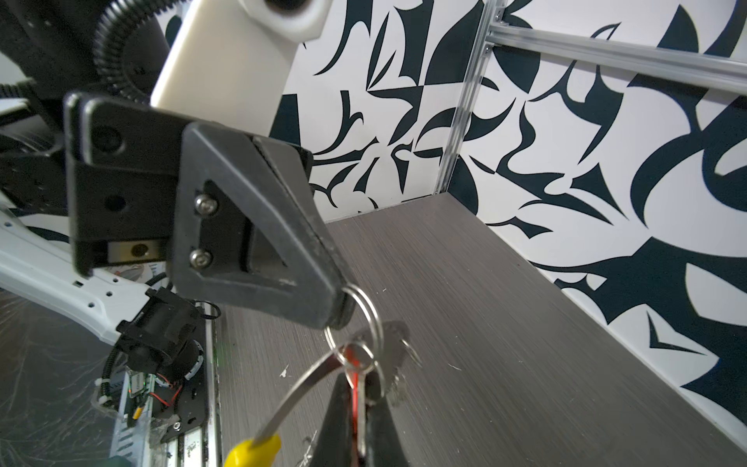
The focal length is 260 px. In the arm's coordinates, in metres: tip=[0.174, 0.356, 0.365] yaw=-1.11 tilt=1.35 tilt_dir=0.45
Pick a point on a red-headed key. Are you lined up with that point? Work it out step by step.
Red-headed key: pixel (355, 388)
Going straight down, the gripper lands at: (353, 385)
Gap right in the picture ≈ 0.000 m
Gap up in the picture ≈ -0.006 m
Picture right, in the arm's axes = (cos(yaw), sin(yaw)) = (cos(-1.11), sin(-1.11)) = (0.445, -0.896)
Picture up, in the arm's axes = (-sin(yaw), cos(yaw)) = (0.896, 0.445)
Move = gap right × picture right + gap up × picture up = 0.000 × (0.445, -0.896) + (-0.006) × (0.896, 0.445) = (-0.005, -0.003) m
New position = tip + move = (0.174, 0.356) + (-0.005, -0.003) = (0.169, 0.353) m
Length of the move = √((-0.005)² + (-0.003)²) = 0.006 m
Lined up (within 0.02 m)? 0.006 < 0.02, so yes
